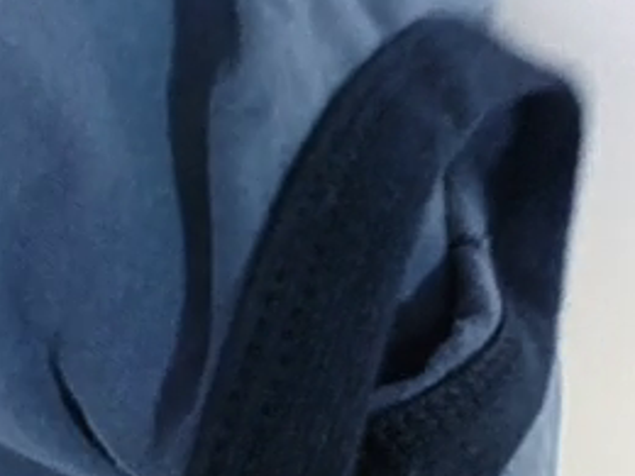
**Question:** What distance is the point at [604, 396] from the camera at?
1. 267.9 cm 2. 62.1 cm 3. 29.9 cm 4. 129.0 cm
**Answer:** 3

**Question:** dist the point at [37, 179] to the point at [72, 96]?
**Answer:** 2.1 cm

**Question:** Work out whether the point at [567, 47] or the point at [15, 135] is the more distant one.
1. the point at [15, 135] 2. the point at [567, 47]
**Answer:** 2

**Question:** Along the viewing direction, how far away is the point at [37, 179]?
1. 11.5 cm 2. 16.4 cm 3. 33.2 cm 4. 23.3 cm
**Answer:** 2

**Question:** Does the point at [72, 96] appear deeper in the image than the point at [584, 240]?
1. No 2. Yes
**Answer:** 1

**Question:** Measure the straight-line distance from the point at [567, 47] to the point at [584, 240].
1. 10.7 cm 2. 7.1 cm 3. 3.1 cm 4. 4.7 cm
**Answer:** 2

**Question:** Need depth of the point at [3, 440] from the camera.
1. 28.0 cm 2. 8.5 cm 3. 50.9 cm 4. 15.4 cm
**Answer:** 4

